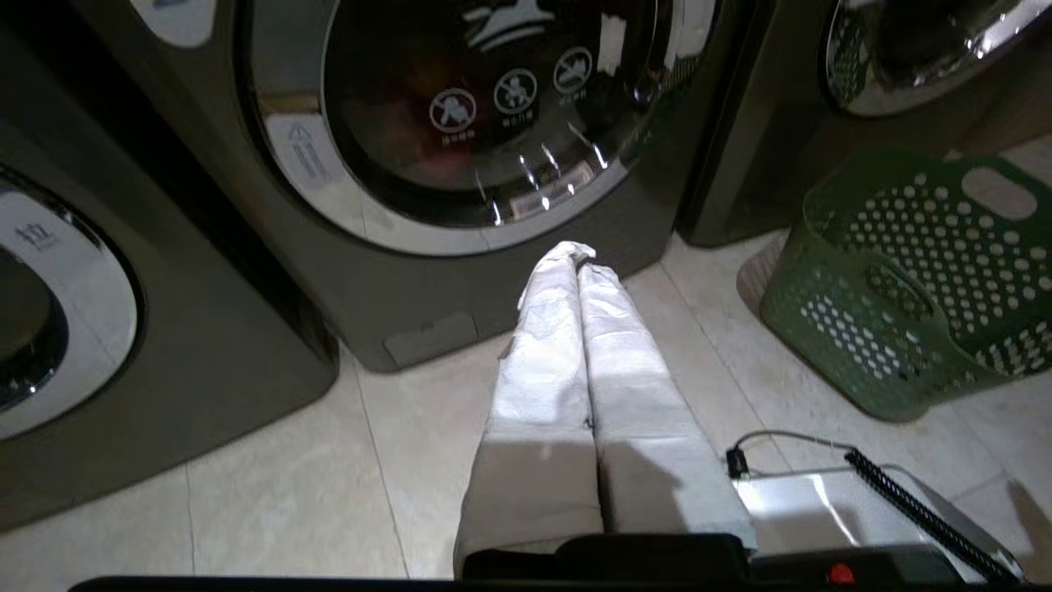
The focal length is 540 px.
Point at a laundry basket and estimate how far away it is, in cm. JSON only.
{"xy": [915, 260], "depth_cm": 94.7}
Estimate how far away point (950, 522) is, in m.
0.839
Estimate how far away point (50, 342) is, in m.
0.603
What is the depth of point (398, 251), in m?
0.705
